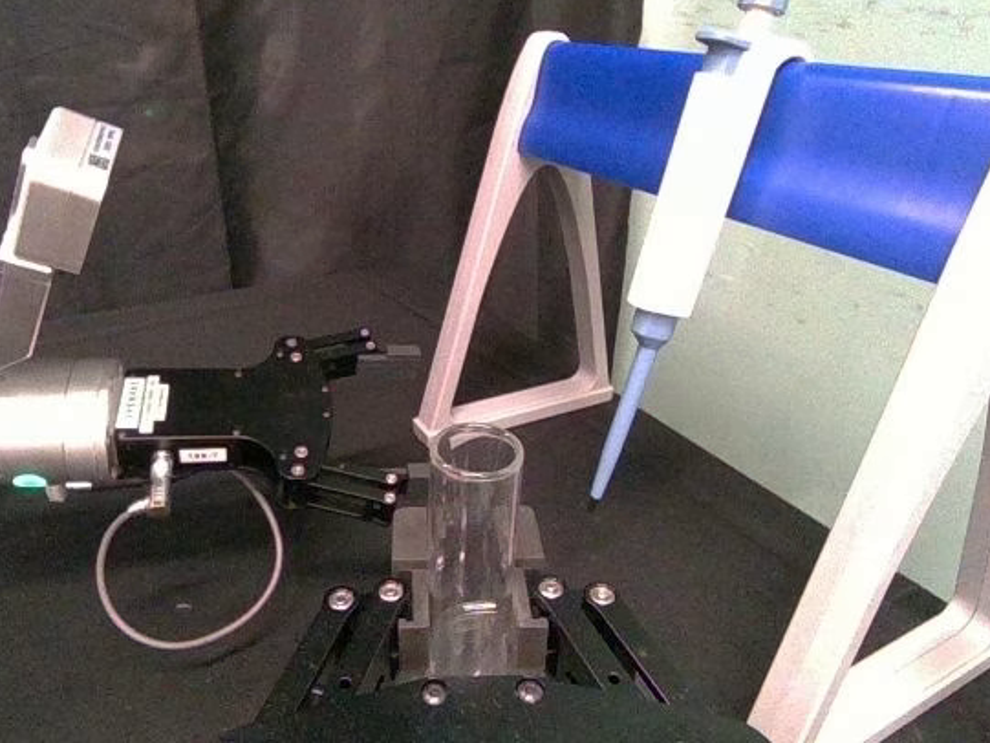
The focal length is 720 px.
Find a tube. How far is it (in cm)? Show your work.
Location: (476, 460)
Edge pixels: (430, 549), (513, 552)
Apparent span = √((513 - 430)² + (552 - 549)²) = 83 px
True span ≈ 1.6 cm
Depth = focal length · true span / apparent span = 720 · 1.6 / 83 = 13.9 cm
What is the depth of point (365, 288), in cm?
76.6
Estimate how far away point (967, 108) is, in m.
0.240
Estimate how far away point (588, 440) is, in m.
0.532
